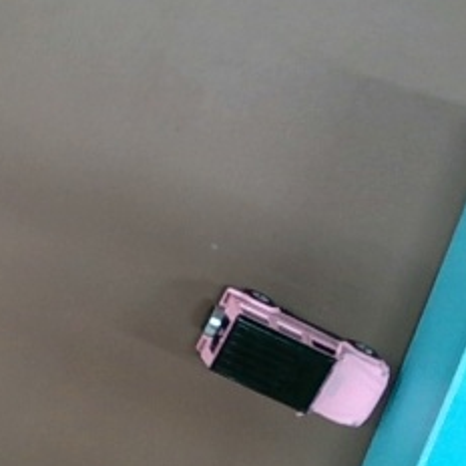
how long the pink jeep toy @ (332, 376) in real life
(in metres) 0.122 metres
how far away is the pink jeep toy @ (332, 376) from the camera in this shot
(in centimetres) 49.4 centimetres
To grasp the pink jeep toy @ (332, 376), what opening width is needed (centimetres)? 5.3 centimetres
